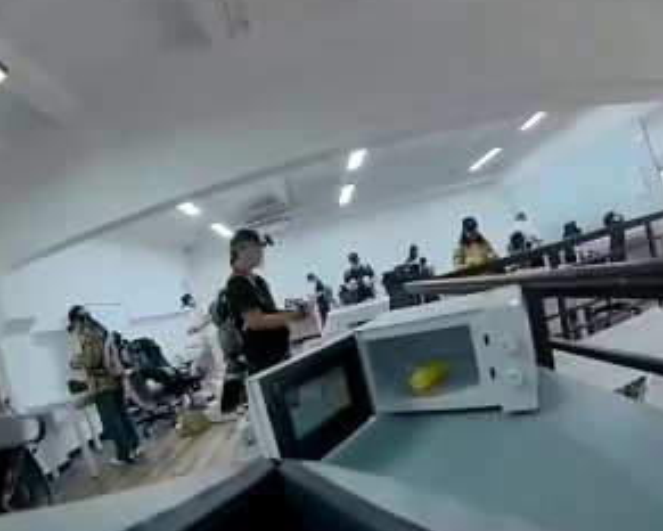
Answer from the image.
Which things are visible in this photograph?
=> An open microwave with a yellow object inside, several people, desks, office chairs, dark railings and ceiling lights are visible.
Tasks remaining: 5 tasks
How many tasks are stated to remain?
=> There are 5 tasks remaining.
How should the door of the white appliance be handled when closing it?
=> Push it gently until shut.
Quick check: how far is the microwave at (445, 354) from pixel (342, 217)?
=> around 4.67 metres
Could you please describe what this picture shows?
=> The picture shows a tilted view of a bright indoor room where several people stand or work beyond an open white microwave containing a yellow object.
When you look at this picture and think about how far things are from the camera, which would you say is nearer, pixel (516, 144) or pixel (313, 377)?
=> pixel (313, 377)
How far does the camera sit from pixel (342, 217)?
=> around 5.45 metres
